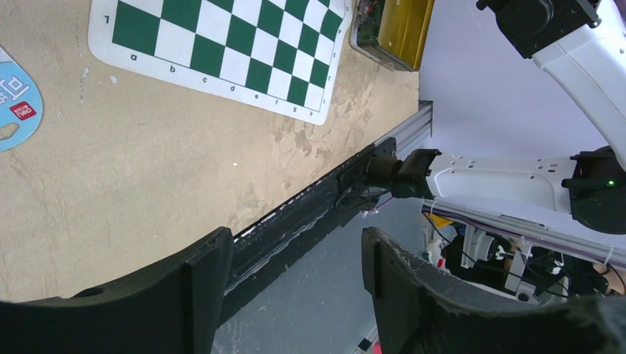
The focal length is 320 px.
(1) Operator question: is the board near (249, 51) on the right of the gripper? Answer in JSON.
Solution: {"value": false}
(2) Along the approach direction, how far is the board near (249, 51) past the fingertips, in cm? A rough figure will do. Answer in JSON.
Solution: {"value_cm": 30}
